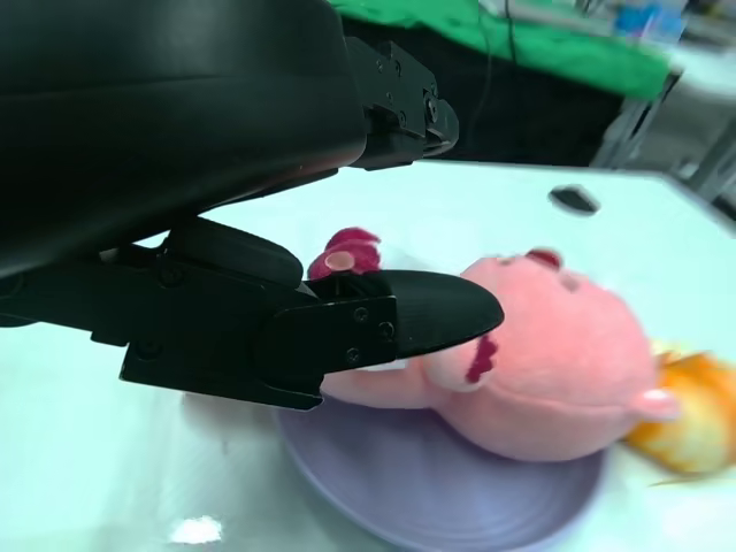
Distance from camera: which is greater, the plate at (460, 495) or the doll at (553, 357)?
the plate
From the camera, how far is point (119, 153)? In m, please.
0.055 metres
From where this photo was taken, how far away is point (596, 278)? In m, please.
0.446 metres
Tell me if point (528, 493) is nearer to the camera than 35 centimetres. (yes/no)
yes
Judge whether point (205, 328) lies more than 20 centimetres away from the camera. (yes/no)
no
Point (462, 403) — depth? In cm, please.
21.1 centimetres
